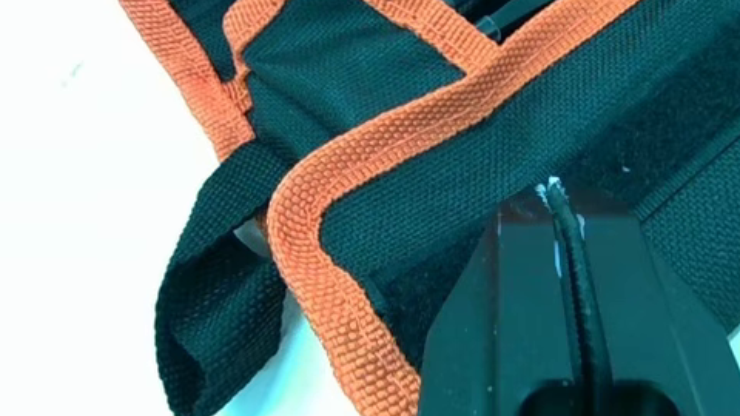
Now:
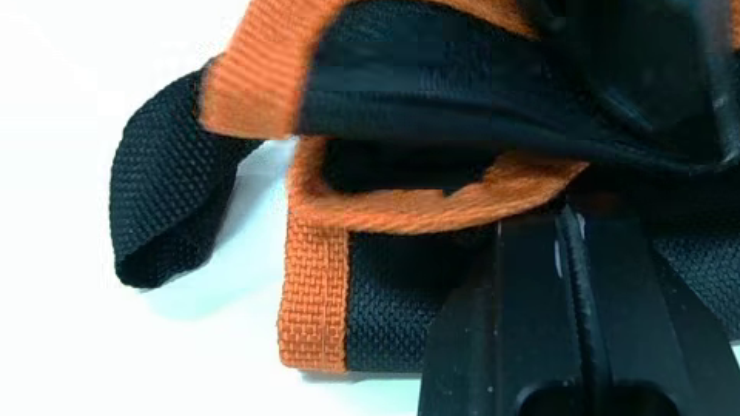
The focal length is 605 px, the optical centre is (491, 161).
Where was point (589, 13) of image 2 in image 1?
moved
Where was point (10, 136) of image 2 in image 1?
[146, 85]
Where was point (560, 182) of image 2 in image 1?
moved
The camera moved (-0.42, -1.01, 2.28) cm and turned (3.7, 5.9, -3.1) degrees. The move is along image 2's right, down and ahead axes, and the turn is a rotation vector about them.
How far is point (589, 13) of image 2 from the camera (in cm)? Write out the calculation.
Match in image 1: it moved, so can't triangulate
Estimated depth ~ 6.6 cm
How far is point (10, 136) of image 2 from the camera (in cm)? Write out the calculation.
Match in image 1: (146, 85)
Lens distortion: too large to triangulate
Estimated depth ~ 12.3 cm
